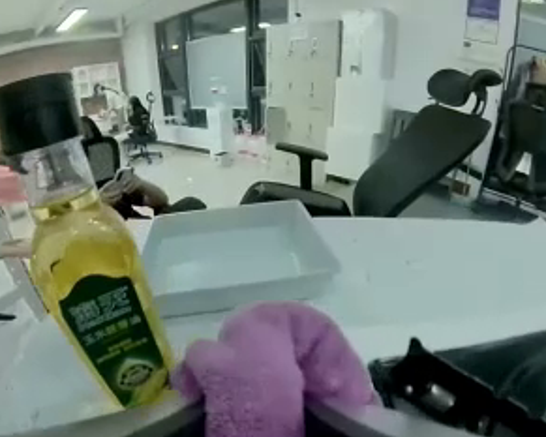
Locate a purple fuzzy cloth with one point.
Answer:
[259, 406]

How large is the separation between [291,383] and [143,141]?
5097 mm

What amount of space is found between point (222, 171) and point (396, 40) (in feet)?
8.46

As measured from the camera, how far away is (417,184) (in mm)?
826

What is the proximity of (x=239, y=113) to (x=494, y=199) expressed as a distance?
12.140 feet

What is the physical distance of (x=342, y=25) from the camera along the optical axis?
2.54m

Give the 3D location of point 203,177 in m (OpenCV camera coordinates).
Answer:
(-0.899, -0.549, 3.649)

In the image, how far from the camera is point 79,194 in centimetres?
10.3

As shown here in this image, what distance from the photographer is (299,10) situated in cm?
303.6

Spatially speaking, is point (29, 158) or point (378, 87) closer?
point (29, 158)

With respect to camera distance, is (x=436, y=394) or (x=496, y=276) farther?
(x=496, y=276)

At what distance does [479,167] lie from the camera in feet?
7.83

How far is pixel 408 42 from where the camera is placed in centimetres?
248.8

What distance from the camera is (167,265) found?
1.029ft

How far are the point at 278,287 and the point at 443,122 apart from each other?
3.228 feet

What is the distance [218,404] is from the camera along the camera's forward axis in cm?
6.9

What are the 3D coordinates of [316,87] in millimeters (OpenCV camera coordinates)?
(451, -1376, 2871)
